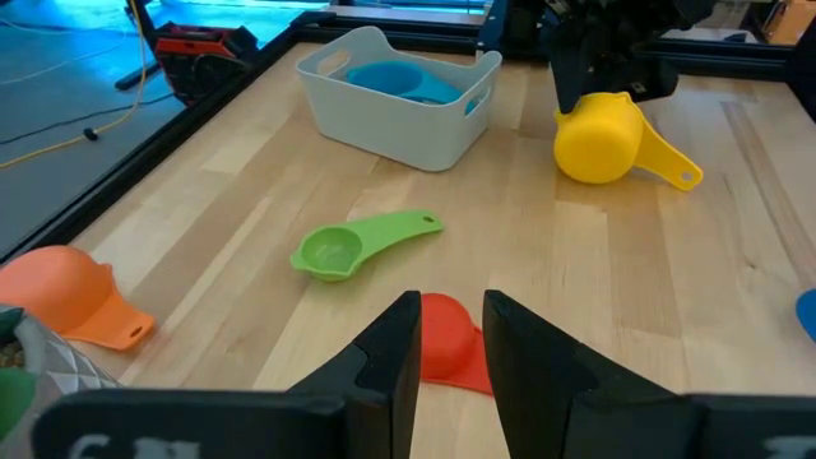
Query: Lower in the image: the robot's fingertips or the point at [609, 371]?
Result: The point at [609, 371].
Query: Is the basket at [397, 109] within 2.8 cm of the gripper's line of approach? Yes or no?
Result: No.
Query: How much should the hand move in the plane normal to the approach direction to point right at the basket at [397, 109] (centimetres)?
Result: left: 2.5 / up: 3.3
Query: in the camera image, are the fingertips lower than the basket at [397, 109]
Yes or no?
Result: Yes.
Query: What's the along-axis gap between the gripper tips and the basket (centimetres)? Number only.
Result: 30.8
